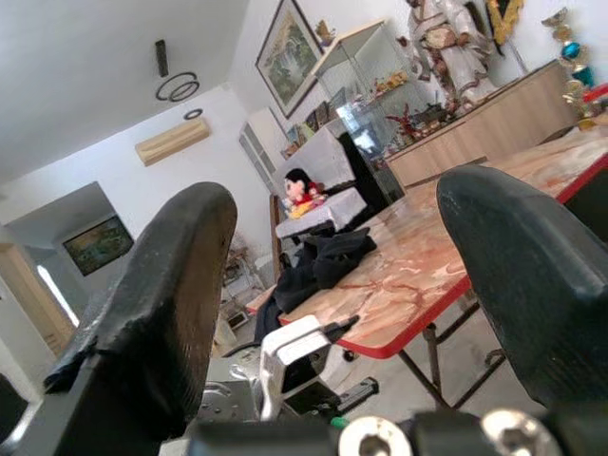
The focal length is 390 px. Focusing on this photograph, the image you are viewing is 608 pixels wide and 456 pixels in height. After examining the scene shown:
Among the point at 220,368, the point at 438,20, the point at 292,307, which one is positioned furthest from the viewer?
the point at 438,20

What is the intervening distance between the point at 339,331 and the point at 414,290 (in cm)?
34.6

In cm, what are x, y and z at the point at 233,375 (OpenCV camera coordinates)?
(-6.4, 13.1, 33.2)

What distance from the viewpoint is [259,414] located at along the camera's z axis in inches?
12.49

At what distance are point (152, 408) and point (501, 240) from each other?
0.07 metres

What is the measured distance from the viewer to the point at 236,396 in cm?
32.4

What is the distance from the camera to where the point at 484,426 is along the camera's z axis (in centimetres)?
5.3

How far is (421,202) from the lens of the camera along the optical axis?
3.864 feet

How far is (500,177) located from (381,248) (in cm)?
90.0

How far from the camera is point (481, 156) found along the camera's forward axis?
4.452 feet

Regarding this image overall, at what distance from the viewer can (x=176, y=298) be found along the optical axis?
0.06m

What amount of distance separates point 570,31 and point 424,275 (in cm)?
119.6

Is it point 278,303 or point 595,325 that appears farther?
point 278,303

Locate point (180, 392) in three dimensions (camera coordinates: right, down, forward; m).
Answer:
(-0.022, 0.030, 0.068)

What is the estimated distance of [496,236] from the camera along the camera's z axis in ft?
0.25

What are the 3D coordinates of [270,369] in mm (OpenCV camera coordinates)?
(-26, 103, 274)

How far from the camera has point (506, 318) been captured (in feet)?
0.26

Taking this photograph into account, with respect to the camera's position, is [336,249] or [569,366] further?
[336,249]

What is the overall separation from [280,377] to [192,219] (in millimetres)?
223

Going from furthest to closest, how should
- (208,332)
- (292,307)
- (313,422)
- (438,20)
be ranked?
(438,20)
(292,307)
(208,332)
(313,422)

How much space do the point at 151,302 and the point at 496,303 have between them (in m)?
0.07

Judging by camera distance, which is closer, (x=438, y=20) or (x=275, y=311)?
(x=275, y=311)

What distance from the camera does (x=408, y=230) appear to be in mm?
960
